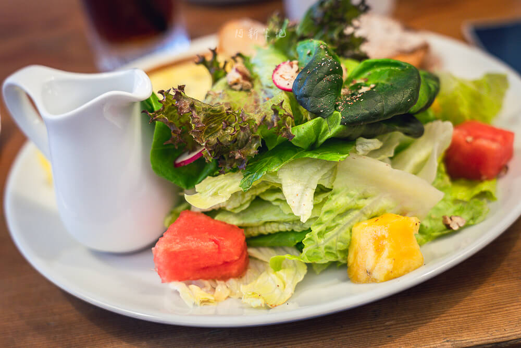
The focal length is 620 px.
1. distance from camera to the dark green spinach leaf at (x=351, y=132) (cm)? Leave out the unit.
24.5
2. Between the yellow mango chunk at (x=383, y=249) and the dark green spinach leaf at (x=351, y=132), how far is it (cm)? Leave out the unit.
4.7
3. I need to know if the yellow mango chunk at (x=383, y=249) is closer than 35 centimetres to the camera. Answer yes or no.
yes
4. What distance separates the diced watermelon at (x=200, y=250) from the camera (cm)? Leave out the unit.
25.1
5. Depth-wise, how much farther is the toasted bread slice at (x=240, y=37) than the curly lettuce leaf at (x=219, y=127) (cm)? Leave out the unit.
14.7
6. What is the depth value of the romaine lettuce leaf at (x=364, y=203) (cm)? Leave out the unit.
25.2
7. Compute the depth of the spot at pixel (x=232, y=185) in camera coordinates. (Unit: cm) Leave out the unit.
25.6
